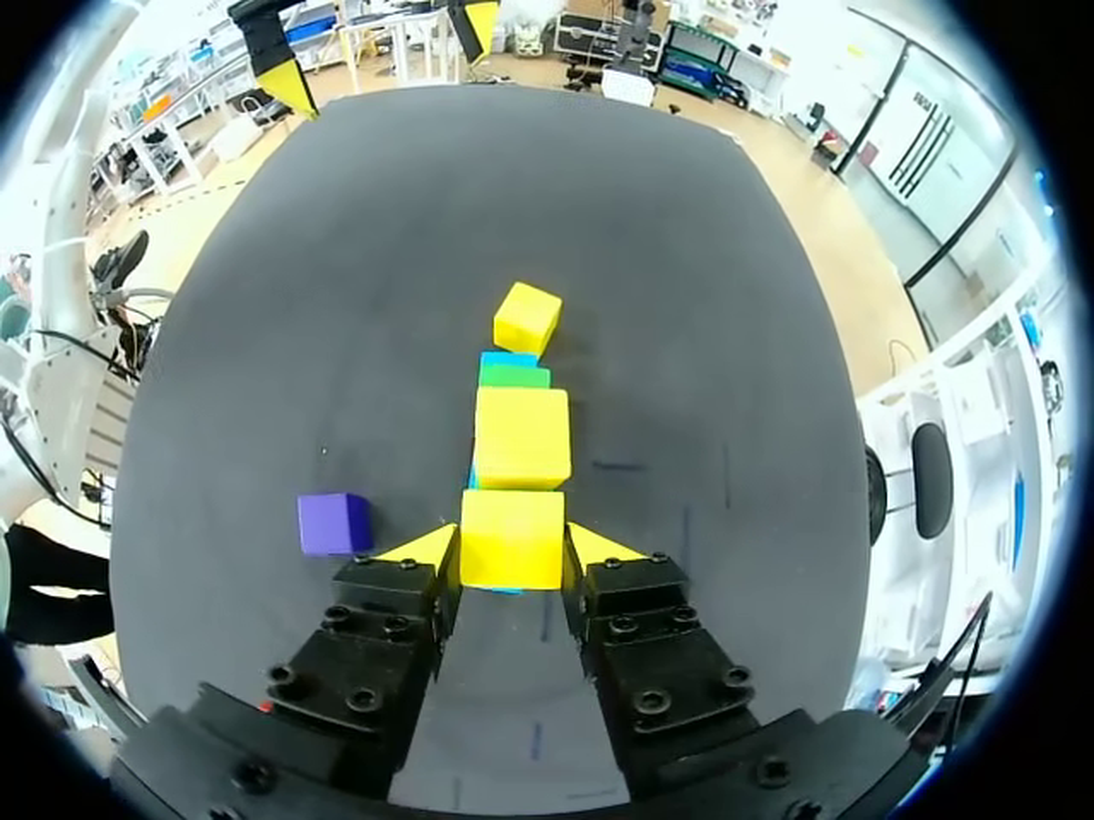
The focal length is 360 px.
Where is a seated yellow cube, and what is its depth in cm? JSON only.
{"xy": [522, 422], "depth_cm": 11.5}
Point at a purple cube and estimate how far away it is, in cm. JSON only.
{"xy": [335, 528], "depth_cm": 14.9}
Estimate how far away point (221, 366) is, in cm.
20.6
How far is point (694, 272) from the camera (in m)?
0.264
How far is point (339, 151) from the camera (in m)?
0.306
